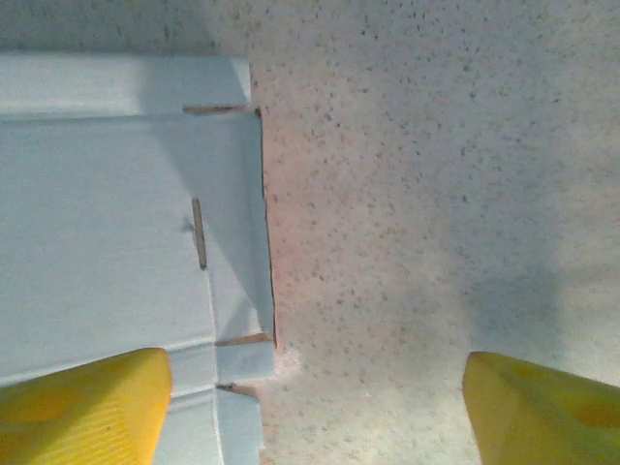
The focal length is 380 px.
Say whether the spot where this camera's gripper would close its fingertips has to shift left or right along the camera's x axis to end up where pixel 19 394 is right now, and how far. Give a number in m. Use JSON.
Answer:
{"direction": "left", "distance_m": 0.054}

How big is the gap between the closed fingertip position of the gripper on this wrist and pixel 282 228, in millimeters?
134

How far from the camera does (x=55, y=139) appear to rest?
0.589 ft

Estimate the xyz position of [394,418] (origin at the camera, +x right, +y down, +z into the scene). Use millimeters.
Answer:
(61, 135, 270)

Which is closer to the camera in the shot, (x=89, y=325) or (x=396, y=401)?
(x=89, y=325)

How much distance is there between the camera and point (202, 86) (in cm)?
19.6

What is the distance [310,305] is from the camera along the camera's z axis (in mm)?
235

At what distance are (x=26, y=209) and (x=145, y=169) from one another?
5.8 centimetres

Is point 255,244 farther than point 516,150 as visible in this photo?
No

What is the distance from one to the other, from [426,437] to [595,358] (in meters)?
0.174

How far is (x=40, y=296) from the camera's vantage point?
188 mm

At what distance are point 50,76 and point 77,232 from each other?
75mm

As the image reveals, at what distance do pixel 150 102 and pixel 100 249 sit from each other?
8.0 cm

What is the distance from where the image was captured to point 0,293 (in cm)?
18.3

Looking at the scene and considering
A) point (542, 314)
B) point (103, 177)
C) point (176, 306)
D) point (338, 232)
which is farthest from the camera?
point (542, 314)

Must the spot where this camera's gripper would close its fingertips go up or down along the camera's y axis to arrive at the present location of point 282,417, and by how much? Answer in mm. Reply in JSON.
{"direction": "down", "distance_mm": 85}

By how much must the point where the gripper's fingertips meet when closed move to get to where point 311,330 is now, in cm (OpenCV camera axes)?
(0.0, 2.8, 14.5)

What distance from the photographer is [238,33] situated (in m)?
0.197

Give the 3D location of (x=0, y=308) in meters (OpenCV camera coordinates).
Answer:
(-0.152, 0.038, 0.184)

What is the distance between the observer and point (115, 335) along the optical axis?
7.97 inches

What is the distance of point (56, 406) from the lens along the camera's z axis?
71 millimetres

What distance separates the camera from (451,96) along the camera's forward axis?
242mm

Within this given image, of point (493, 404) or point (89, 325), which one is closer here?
point (493, 404)

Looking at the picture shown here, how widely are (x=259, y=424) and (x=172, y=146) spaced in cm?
17.6

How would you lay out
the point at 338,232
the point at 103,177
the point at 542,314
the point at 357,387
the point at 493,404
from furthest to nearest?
the point at 542,314 → the point at 357,387 → the point at 338,232 → the point at 103,177 → the point at 493,404

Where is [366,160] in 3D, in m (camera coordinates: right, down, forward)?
(0.035, -0.044, 0.231)

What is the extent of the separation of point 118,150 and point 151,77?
0.133ft
